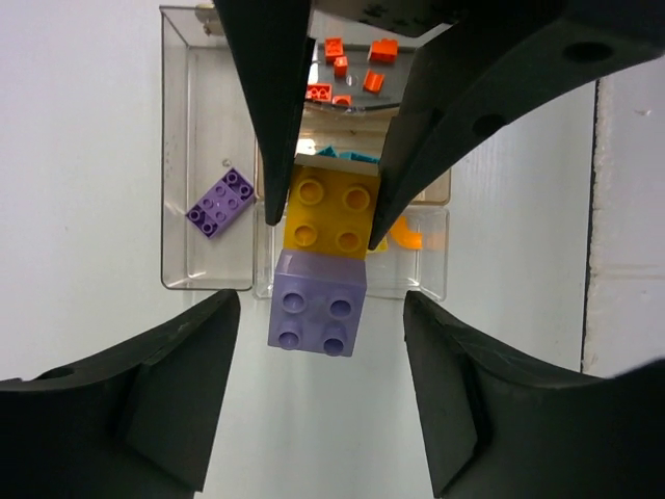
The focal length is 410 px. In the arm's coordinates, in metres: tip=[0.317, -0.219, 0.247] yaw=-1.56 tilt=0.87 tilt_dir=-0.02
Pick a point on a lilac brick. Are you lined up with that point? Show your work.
Lilac brick: at (319, 290)
Where the gripper would land if lowered vertically: (319, 299)
Offset right in the image ≈ 0.001 m
Offset up in the image ≈ 0.005 m
Image right, in the arm's axes = (cos(yaw), sin(yaw)) = (cos(-1.56), sin(-1.56)) = (0.011, -1.000)
Image up, in the arm's axes = (-sin(yaw), cos(yaw)) = (1.000, 0.011)
Move = offset right * image right + offset up * image up = 0.001 * (0.011, -1.000) + 0.005 * (1.000, 0.011) = (0.005, -0.001) m
Goal = tip + move = (0.317, -0.219) + (0.005, -0.001) = (0.322, -0.220) m
Length of the move = sqrt(0.005^2 + (-0.001)^2) = 0.005 m
Lined up (within 0.02 m)? 0.005 < 0.02, so yes
